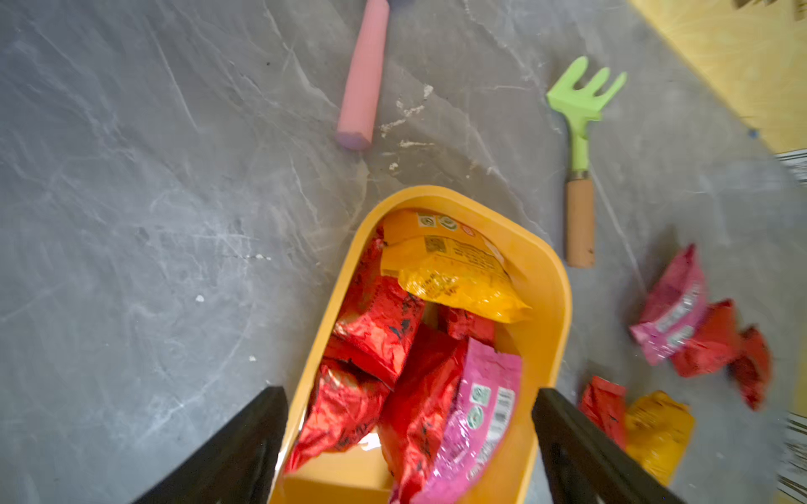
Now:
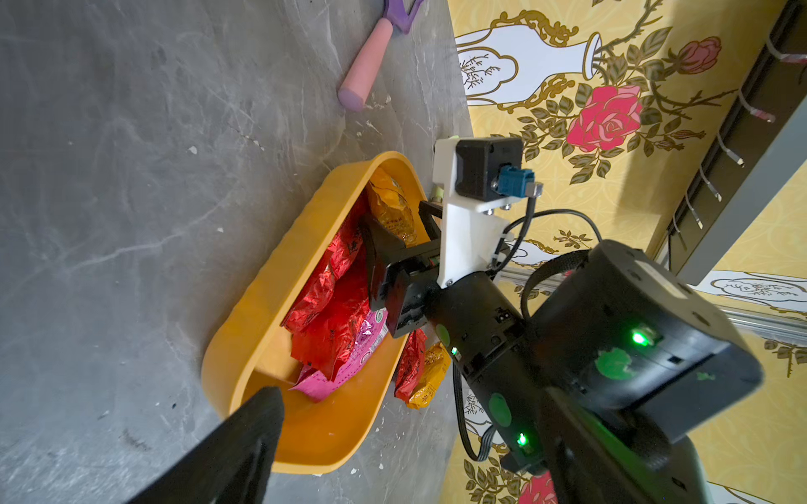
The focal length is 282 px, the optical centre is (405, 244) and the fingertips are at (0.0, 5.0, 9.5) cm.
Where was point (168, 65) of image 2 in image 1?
[151, 238]
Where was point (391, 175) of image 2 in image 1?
[434, 213]
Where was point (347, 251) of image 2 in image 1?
[394, 335]
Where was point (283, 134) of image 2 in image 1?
[287, 230]
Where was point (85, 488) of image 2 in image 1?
out of view
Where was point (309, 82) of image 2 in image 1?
[299, 154]
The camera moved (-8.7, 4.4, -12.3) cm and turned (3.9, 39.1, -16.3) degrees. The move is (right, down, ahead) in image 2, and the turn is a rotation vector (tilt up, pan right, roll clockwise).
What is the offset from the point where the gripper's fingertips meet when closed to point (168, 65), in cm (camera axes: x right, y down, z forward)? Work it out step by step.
In image 1: (151, 238)
Lens distortion: small
Without the rotation = (151, 238) rotated by (-3.9, -39.1, 16.3) degrees = (-1197, -134)
Shift in x = -1197 − 168 = -1365 px
Pixels from centre = -1197 − 405 = -1602 px
Depth = (focal length × move right − pixels from centre × move ahead) ÷ shift = (282 × (-8.7) − (-1602) × (-12.3)) ÷ (-1365) = (-2453.4 − 19704.6) ÷ (-1365) = -22158 ÷ (-1365) = 16.2 cm
Right of the camera ≈ -13.7 cm
Down from the camera ≈ -9.6 cm
Offset = (right, down, depth) − fingertips = (-13.7, -9.6, 16.2) − (0.0, 5.0, 9.5) = (-13.7, -14.6, 6.7) cm
Between the fingers? no
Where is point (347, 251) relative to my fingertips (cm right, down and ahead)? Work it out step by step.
In image 1: (394, 335)
Lens distortion: small
Without the rotation = (394, 335) rotated by (-3.9, -39.1, 16.3) degrees = (109, 352)
Shift in x = 109 − 347 = -238 px
Pixels from centre = 109 − 405 = -296 px
Depth = (focal length × move right − pixels from centre × move ahead) ÷ shift = (282 × (-8.7) − (-296) × (-12.3)) ÷ (-238) = (-2453.4 − 3640.8) ÷ (-238) = -6094.2 ÷ (-238) = 25.6 cm
Right of the camera = (x − centre x) × depth ÷ focal length = (347 − 405) × 25.6 ÷ 282 = -5.3 cm
Down from the camera = (y − centre y) × depth ÷ focal length = (251 − 244) × 25.6 ÷ 282 = 0.6 cm
Offset = (right, down, depth) − fingertips = (-5.3, 0.6, 25.6) − (0.0, 5.0, 9.5) = (-5.3, -4.4, 16.1) cm
Between the fingers? no
